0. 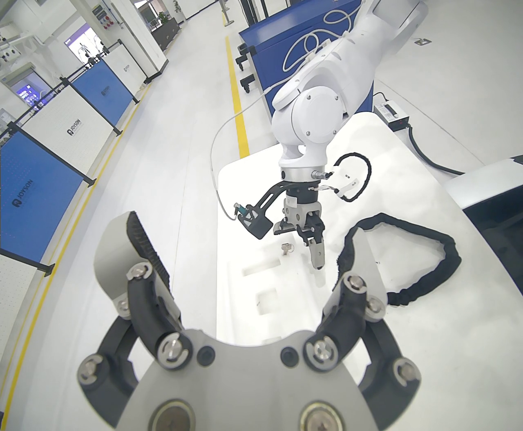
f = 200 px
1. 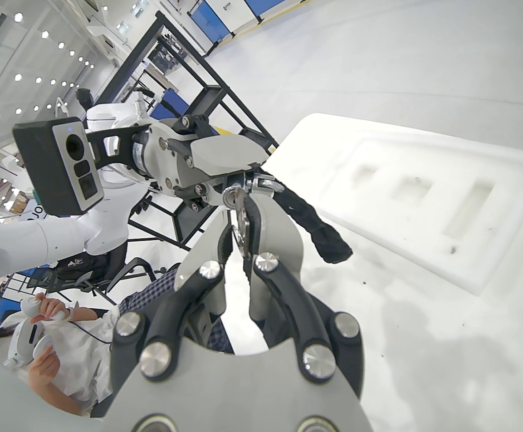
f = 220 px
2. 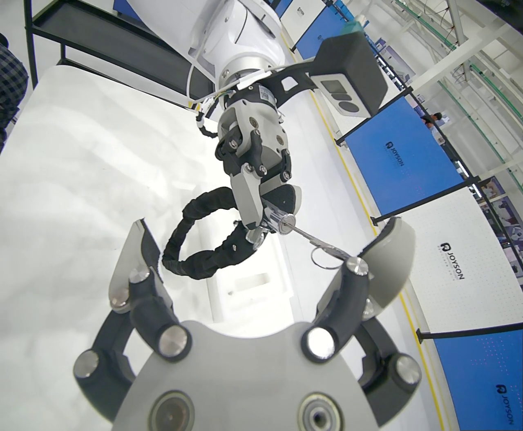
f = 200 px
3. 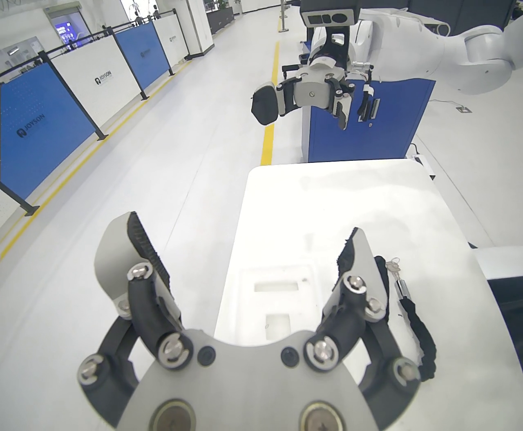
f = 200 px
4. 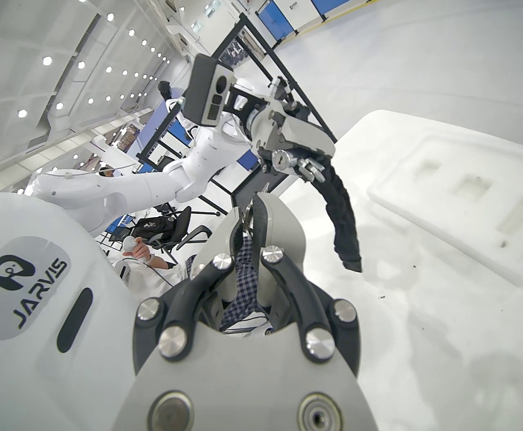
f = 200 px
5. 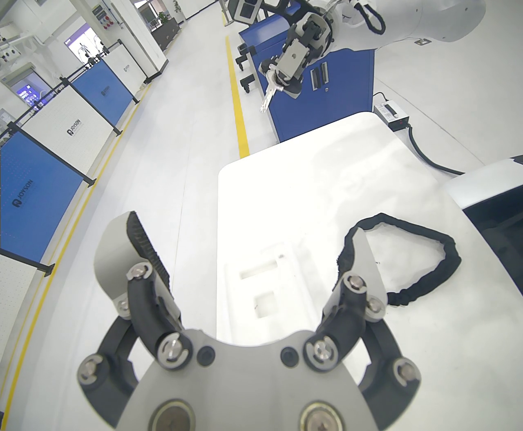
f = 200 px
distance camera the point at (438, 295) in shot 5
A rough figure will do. about 0.3 m
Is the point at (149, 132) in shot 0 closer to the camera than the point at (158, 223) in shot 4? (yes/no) no
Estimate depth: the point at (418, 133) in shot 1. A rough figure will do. about 0.4 m
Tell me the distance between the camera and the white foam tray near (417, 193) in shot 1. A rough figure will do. about 0.4 m
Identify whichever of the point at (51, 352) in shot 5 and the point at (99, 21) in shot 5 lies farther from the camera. the point at (99, 21) in shot 5
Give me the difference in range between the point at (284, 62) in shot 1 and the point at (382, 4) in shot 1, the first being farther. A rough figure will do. about 0.7 m
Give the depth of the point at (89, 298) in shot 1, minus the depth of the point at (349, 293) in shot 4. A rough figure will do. 1.7 m
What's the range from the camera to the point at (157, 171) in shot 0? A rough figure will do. about 2.3 m
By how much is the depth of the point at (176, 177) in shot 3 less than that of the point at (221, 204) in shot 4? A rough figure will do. 0.8 m
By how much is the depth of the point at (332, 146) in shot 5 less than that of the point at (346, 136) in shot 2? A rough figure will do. 2.6 m
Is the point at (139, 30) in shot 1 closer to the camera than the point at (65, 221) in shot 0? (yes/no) no
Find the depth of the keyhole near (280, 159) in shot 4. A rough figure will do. about 0.2 m
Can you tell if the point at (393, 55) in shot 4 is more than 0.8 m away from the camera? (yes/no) yes
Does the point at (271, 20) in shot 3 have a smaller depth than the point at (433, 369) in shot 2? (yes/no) no
